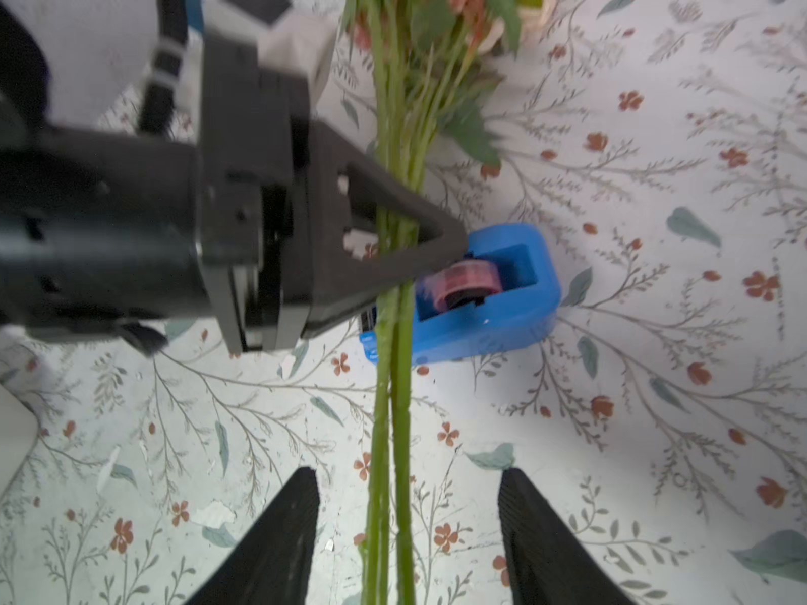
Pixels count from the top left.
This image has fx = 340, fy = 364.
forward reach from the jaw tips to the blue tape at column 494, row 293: 0.096 m
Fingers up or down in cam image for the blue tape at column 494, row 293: Up
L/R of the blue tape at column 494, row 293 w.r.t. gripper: Right
